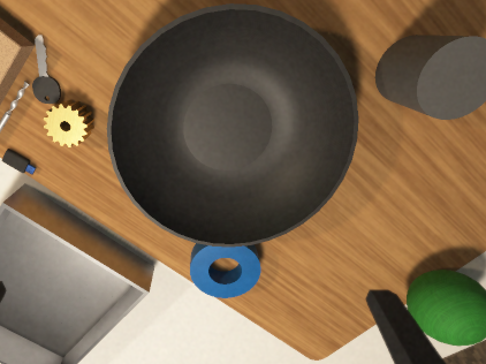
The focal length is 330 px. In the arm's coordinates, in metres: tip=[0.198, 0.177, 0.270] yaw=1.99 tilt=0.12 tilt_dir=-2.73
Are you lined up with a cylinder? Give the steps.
Cylinder: pixel (439, 74)
Where the gripper would land: (198, 114)
Error right in the picture: about 0.147 m
Error up in the picture: about 0.040 m
Picture right, in the arm's axes = (cos(yaw), sin(yaw)) = (cos(1.99), sin(1.99)) = (-0.407, 0.913)
Picture up, in the arm's axes = (-sin(yaw), cos(yaw)) = (-0.913, -0.407)
Move = error right * picture right + error up * picture up = 0.147 * (-0.407, 0.913) + 0.040 * (-0.913, -0.407) = (-0.096, 0.118) m
Target = tip + move = (0.198, 0.177) + (-0.096, 0.118) = (0.102, 0.295) m
Distance to move = sqrt((-0.096)^2 + 0.118^2) = 0.152 m
Lined up (within 0.02 m)? 0.152 >= 0.02, so no
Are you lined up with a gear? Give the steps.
Gear: pixel (76, 121)
Where the gripper would land: (198, 114)
Error right in the picture: about -0.094 m
Error up in the picture: about -0.003 m
Picture right, in the arm's axes = (cos(yaw), sin(yaw)) = (cos(1.99), sin(1.99)) = (-0.407, 0.913)
Picture up, in the arm's axes = (-sin(yaw), cos(yaw)) = (-0.913, -0.407)
Move = error right * picture right + error up * picture up = -0.094 * (-0.407, 0.913) + (-0.003) * (-0.913, -0.407) = (0.041, -0.085) m
Target = tip + move = (0.198, 0.177) + (0.041, -0.085) = (0.239, 0.092) m
Distance to move = sqrt(0.041^2 + (-0.085)^2) = 0.094 m
Lined up (within 0.02 m)? 0.094 >= 0.02, so no
